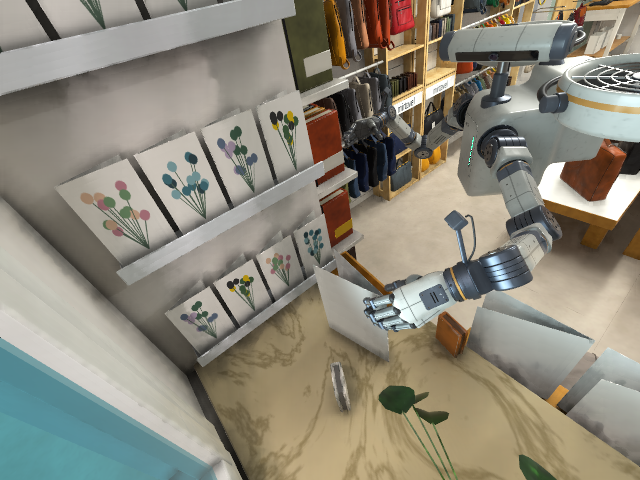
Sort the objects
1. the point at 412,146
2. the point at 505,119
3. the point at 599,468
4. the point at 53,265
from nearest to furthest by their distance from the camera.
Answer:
the point at 53,265 → the point at 599,468 → the point at 505,119 → the point at 412,146

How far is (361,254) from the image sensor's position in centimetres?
253.0

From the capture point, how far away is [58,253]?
51.9cm

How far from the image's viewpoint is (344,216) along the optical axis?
3.617 feet

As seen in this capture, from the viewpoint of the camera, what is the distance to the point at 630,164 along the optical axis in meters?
2.006

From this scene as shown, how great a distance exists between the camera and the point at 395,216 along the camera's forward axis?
2.836 metres

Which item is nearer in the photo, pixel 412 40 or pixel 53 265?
pixel 53 265

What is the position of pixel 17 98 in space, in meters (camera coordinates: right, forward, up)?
(-0.427, 0.416, 0.200)

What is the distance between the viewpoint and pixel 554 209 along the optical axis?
1997 millimetres

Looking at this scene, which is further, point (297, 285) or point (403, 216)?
point (403, 216)

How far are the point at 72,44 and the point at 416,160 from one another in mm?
3073

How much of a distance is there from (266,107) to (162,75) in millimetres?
183

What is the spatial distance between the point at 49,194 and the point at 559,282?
8.505ft

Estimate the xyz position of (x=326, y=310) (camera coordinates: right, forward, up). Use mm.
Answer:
(17, 792, -190)

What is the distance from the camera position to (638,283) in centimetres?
189.8

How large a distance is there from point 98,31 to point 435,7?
2.820 m

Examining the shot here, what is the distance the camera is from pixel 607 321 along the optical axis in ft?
5.750

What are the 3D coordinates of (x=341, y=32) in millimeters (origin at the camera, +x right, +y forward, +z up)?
(128, 1760, 1239)

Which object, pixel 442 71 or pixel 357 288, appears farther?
pixel 442 71

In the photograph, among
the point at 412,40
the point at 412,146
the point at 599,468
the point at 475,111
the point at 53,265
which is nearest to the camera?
the point at 53,265

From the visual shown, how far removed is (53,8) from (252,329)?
703 millimetres

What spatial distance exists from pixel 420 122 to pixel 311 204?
2.404m

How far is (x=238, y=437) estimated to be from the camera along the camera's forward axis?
675 millimetres
